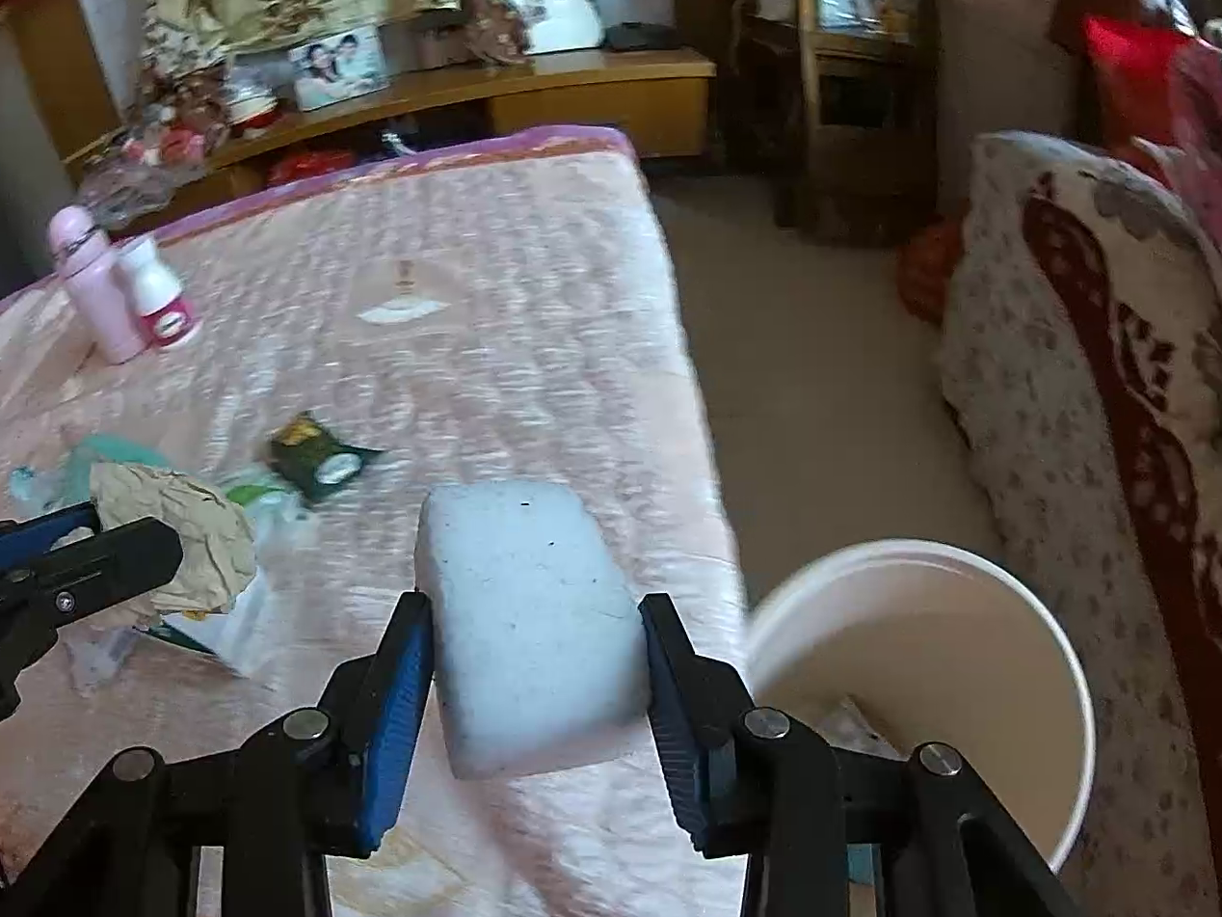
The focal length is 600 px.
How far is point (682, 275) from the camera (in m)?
1.222
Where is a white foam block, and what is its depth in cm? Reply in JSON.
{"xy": [540, 635], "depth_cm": 10.2}
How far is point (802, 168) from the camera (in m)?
1.114
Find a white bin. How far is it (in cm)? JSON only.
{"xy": [942, 649], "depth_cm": 35.5}
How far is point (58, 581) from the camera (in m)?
0.108
